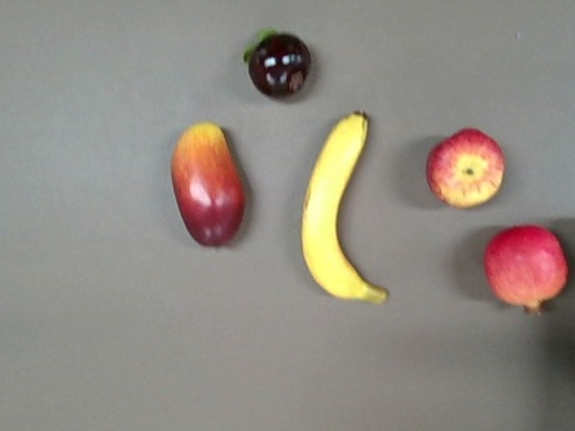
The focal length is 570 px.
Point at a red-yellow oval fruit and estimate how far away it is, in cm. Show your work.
Location: (206, 175)
Edges: (189, 128), (224, 242)
Size in pixels = √((224 - 189)² + (242 - 128)²) = 119 px
Physical size ≈ 11.5 cm
Depth = focal length · physical size / size in pixels = 570 · 11.5 / 119 = 55.1 cm
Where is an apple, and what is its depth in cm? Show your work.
Location: (466, 161)
Edges: (465, 128), (465, 206)
Size in pixels = 206 - 128 = 78 px
Physical size ≈ 7.1 cm
Depth = focal length · physical size / size in pixels = 570 · 7.1 / 78 = 51.9 cm
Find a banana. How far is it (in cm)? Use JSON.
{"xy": [333, 271], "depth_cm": 57.1}
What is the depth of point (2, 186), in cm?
61.2
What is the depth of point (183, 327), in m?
0.626
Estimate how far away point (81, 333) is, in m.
0.634
